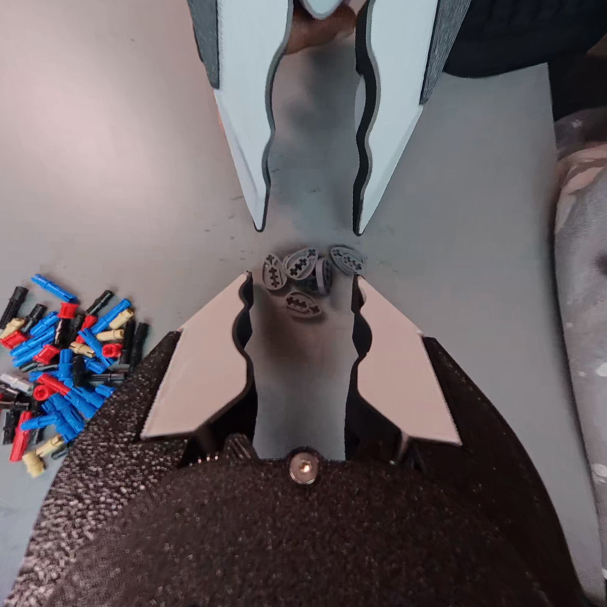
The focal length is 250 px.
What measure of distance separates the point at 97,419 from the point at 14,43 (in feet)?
0.85

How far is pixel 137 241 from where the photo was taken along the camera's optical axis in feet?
0.51

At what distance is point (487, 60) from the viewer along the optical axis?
0.18 metres

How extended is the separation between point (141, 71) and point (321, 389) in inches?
9.41

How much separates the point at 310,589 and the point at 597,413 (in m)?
0.20

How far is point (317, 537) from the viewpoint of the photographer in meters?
0.04

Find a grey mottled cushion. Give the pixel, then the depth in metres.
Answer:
(581,295), 0.147 metres

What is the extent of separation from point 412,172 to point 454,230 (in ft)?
0.16

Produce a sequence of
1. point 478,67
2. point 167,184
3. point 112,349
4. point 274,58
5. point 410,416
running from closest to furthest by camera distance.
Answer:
1. point 410,416
2. point 274,58
3. point 112,349
4. point 167,184
5. point 478,67

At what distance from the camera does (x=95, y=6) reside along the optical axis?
0.572 ft

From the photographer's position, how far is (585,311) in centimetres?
14.6

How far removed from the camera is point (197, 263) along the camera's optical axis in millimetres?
156

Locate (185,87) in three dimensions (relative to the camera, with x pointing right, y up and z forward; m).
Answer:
(-0.079, 0.146, 0.172)

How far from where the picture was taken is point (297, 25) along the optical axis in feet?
0.43

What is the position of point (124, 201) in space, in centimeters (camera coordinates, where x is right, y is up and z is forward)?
(-11.0, 6.3, 15.7)

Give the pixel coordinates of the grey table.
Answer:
(98, 164)

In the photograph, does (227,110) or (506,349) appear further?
(506,349)

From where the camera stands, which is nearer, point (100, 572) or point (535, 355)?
point (100, 572)

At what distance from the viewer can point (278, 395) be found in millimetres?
148
